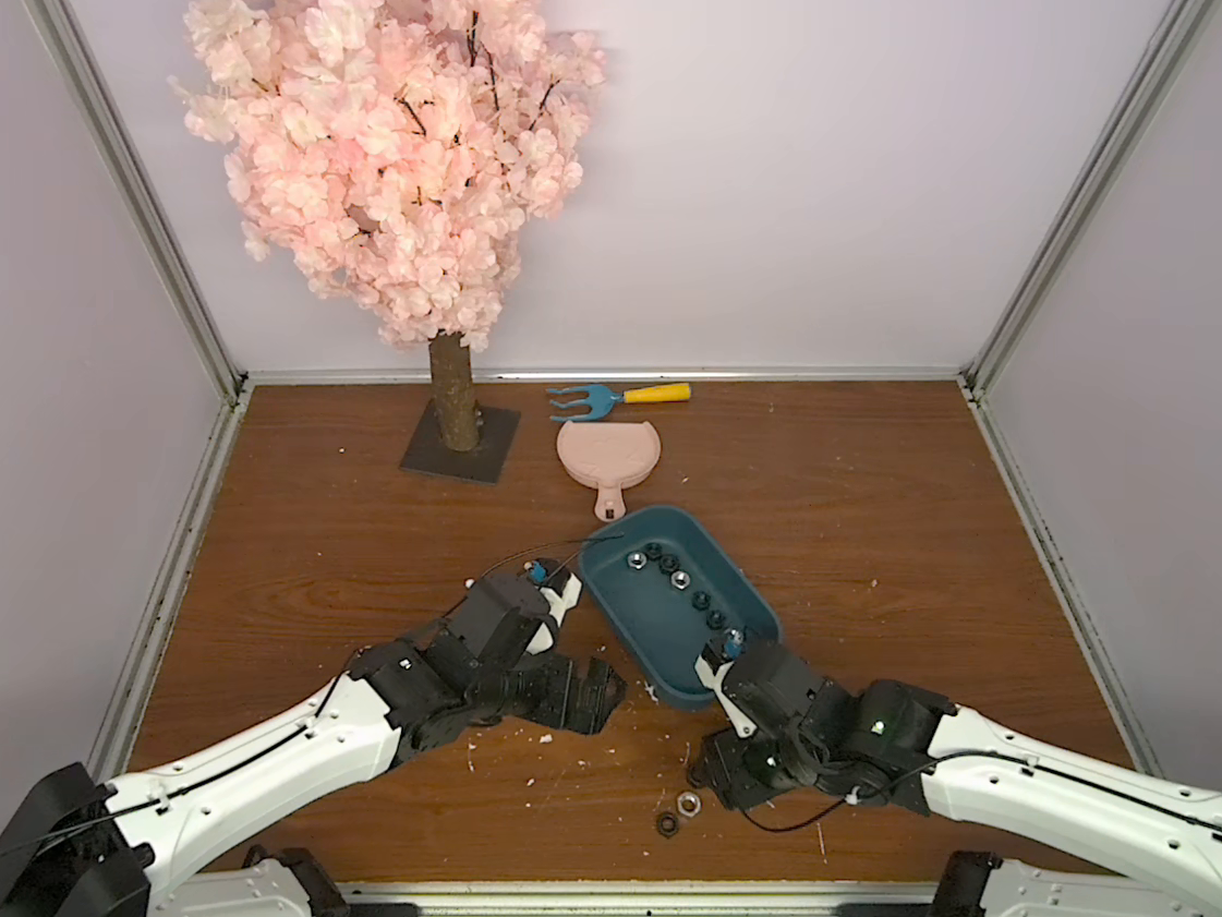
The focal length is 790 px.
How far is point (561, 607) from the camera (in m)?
0.74
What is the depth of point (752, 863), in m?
0.80
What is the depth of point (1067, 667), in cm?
93.4
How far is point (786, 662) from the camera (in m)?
0.62
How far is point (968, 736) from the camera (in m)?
0.54
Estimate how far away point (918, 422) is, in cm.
118.9
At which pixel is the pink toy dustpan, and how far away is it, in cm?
(608, 458), 113.3 cm
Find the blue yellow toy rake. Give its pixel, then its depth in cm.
(595, 403), 119.2 cm
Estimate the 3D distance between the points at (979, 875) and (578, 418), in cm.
73.6
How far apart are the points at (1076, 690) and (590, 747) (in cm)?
57.2
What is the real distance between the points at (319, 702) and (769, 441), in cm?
79.4
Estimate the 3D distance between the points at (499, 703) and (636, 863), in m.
0.27
